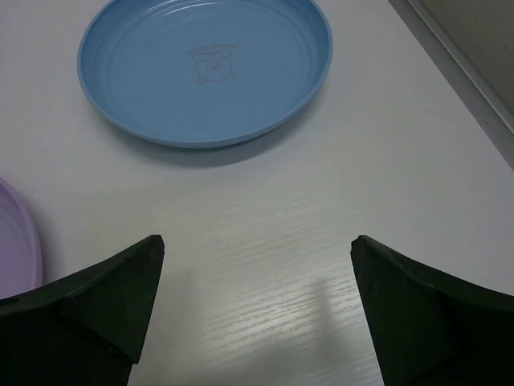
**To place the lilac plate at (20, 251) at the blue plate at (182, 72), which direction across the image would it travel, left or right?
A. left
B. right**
B

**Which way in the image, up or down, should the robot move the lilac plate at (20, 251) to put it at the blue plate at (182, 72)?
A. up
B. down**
A

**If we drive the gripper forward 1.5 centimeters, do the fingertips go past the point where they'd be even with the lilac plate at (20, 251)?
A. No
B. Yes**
A

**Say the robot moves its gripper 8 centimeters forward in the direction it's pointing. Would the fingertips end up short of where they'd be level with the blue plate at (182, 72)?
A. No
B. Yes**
B

